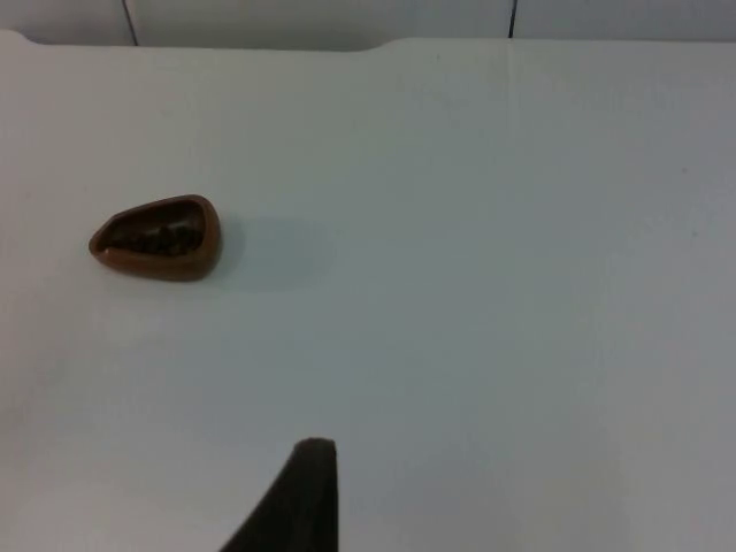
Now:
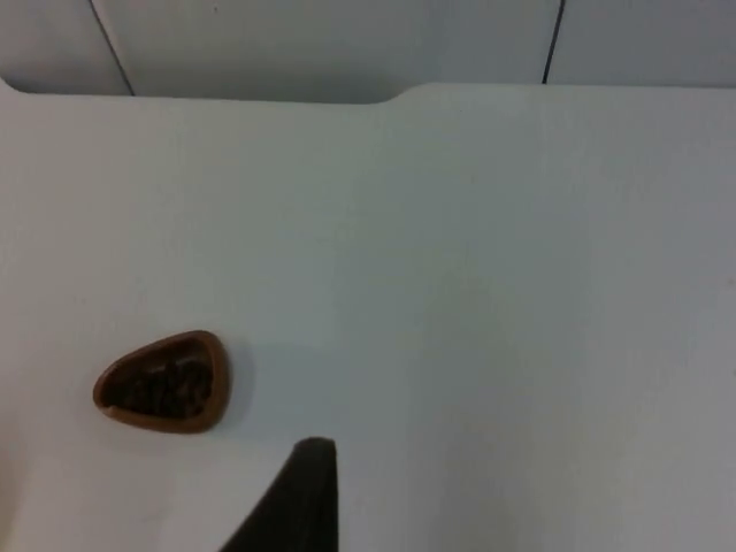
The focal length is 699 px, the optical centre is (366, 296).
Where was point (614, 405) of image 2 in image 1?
[584, 254]
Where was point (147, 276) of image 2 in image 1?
[146, 169]
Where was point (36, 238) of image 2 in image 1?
[43, 144]
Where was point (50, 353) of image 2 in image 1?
[49, 224]
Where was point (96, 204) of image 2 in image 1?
[102, 120]
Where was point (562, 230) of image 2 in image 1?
[530, 134]
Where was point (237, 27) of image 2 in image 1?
out of view
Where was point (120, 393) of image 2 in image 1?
[115, 245]
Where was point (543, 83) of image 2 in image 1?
[509, 37]
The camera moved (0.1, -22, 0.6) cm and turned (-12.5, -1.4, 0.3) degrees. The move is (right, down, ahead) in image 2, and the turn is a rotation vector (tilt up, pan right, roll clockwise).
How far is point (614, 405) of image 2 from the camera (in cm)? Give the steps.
Match in image 1: (584, 254)
Lens distortion: small
Corrected for the turn = (584, 254) rotated by (12.5, 1.4, -0.3) degrees = (611, 94)
Parallax in y = 94 − 405 = -311 px
Pixels from centre = 94 − 296 = -202 px
Depth = (focal length × move down − pixels from centre × move ahead) / parallax = (699 × (-22) − (-202) × 0.6) / (-311) = (-15378 − (-121.2)) / (-311) = -15256.8 / (-311) = 49.1 cm
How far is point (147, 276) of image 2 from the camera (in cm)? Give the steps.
Match in image 1: (146, 169)
Lens distortion: small
Corrected for the turn = (146, 169) rotated by (12.5, 1.4, -0.3) degrees = (150, 5)
Parallax in y = 5 − 276 = -271 px
Pixels from centre = 5 − 296 = -291 px
Depth = (focal length × move down − pixels from centre × move ahead) / parallax = (699 × (-22) − (-291) × 0.6) / (-271) = (-15378 − (-174.6)) / (-271) = -15203.4 / (-271) = 56.1 cm
